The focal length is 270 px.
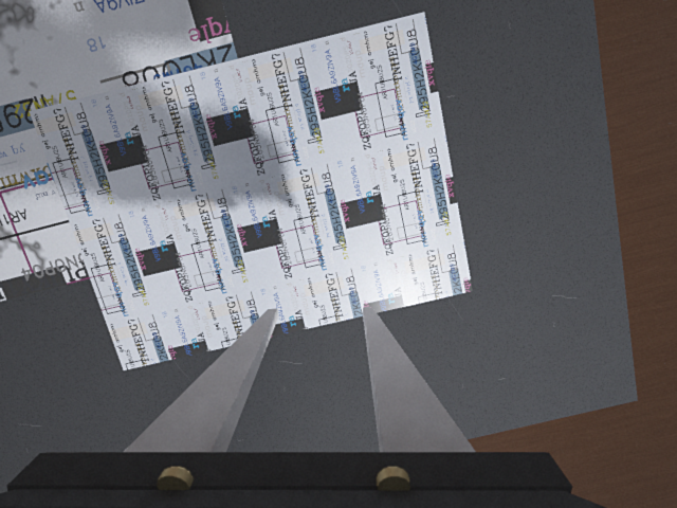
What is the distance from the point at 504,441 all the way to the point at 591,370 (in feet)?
3.692

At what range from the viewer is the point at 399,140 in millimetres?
204

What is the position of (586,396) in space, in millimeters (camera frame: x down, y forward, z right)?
(123, 233, 215)

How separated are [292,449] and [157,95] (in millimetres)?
305

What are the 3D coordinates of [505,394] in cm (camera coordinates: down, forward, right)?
(12.1, 23.3, 14.4)

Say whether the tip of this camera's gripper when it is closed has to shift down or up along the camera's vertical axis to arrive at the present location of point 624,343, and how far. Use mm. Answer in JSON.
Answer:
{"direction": "down", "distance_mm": 52}

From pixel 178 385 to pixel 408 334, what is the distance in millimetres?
200

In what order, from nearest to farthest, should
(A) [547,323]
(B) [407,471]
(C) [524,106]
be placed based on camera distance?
(B) [407,471] < (C) [524,106] < (A) [547,323]

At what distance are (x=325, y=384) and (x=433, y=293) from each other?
0.119 metres

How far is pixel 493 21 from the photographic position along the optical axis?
0.194 metres

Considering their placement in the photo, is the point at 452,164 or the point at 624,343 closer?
the point at 452,164

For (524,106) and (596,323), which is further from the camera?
(596,323)

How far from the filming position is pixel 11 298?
21.8cm

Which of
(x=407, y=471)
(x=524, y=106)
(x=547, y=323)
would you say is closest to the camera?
(x=407, y=471)

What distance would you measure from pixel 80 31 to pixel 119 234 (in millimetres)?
145

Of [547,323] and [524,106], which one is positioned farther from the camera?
[547,323]

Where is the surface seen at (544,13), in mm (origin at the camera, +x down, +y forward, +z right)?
(-173, 194, 148)

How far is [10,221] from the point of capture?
209 mm

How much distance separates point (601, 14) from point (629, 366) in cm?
121.4

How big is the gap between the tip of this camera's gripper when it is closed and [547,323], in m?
0.217

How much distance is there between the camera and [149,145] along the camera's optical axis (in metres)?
0.203

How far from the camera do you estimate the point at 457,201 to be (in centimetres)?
21.1

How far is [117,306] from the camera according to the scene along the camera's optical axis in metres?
0.219

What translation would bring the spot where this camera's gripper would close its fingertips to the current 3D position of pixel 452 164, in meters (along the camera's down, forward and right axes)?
(-0.092, 0.098, 0.095)

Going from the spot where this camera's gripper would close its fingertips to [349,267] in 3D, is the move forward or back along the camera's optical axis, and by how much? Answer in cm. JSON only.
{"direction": "forward", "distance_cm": 10.7}

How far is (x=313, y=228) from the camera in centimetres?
21.2

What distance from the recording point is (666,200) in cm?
93.6
